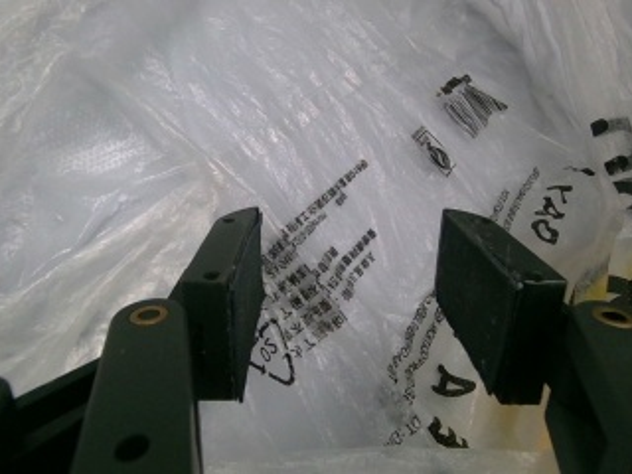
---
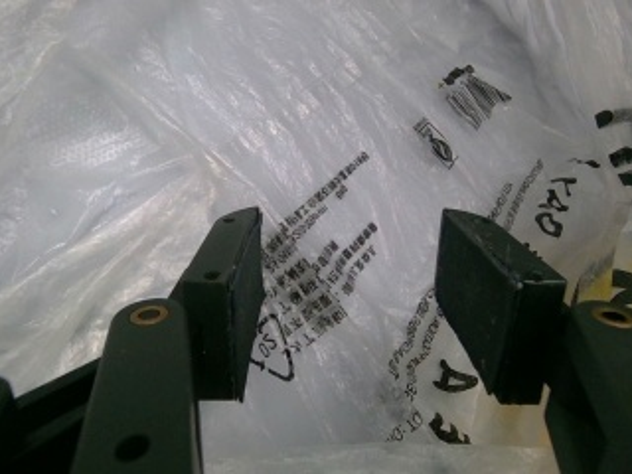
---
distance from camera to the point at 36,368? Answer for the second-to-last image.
0.093 meters.
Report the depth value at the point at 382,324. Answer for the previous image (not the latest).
0.134 meters.
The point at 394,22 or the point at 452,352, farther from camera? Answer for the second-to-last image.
The point at 394,22.
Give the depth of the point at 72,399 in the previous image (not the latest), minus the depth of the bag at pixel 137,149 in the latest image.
-0.054 meters.
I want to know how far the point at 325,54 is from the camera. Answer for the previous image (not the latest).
0.167 meters.
